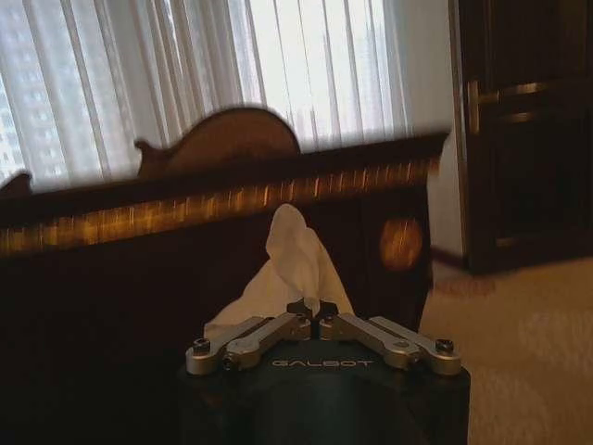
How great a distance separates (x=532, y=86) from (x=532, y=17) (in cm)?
31.3

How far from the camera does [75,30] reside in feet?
7.053

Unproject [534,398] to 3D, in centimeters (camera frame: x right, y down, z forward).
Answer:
(71.9, 51.3, 106.2)

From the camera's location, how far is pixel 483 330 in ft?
4.730

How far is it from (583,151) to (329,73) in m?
1.601

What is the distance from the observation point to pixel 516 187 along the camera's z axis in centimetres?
185.9

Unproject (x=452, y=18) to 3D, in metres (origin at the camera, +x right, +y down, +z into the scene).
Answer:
(0.778, -0.997, 1.730)

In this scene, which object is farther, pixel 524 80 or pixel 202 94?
pixel 202 94

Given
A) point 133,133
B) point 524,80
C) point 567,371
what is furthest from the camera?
point 133,133

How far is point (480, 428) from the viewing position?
0.985 meters

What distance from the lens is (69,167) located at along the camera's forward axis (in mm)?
2246

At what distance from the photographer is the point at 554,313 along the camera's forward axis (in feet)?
4.858

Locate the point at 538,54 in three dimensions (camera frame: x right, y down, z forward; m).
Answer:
(1.191, -0.822, 1.727)

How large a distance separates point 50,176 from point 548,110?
2.767 metres

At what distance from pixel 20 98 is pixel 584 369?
9.752 ft

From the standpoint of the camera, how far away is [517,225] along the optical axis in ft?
6.237

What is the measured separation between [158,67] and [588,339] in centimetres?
259.0

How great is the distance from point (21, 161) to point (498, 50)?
270.2cm

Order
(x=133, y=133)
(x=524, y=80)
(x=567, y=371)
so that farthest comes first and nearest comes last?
(x=133, y=133) → (x=524, y=80) → (x=567, y=371)

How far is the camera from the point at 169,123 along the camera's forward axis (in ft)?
7.775

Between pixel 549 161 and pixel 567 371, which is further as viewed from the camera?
pixel 549 161

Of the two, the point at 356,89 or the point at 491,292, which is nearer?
the point at 491,292

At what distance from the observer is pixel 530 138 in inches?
71.17
